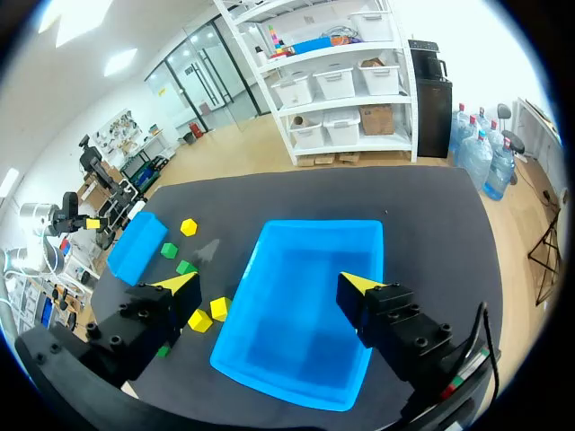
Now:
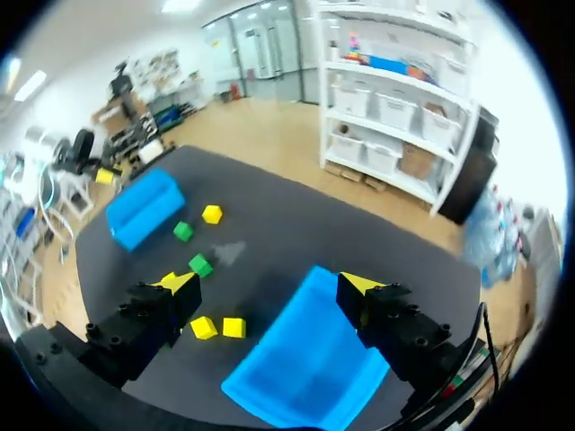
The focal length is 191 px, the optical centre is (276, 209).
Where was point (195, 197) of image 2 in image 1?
[174, 222]
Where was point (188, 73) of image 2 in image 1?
[147, 128]
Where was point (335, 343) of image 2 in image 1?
[322, 294]
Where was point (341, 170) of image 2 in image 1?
[313, 159]
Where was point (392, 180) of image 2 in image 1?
[362, 146]
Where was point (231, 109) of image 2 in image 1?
[198, 147]
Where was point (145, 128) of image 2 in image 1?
[127, 192]
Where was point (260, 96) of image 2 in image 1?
[220, 125]
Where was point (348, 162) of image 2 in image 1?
[316, 150]
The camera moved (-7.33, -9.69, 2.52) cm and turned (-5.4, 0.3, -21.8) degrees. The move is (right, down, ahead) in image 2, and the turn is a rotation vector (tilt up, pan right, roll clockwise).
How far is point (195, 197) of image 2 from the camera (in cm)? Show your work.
In image 1: (174, 222)
Lens distortion: too large to triangulate
Estimated depth ≈ 50.7 cm
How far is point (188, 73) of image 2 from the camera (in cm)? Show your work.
In image 1: (147, 128)
Lens distortion: too large to triangulate
Estimated depth ≈ 313.5 cm
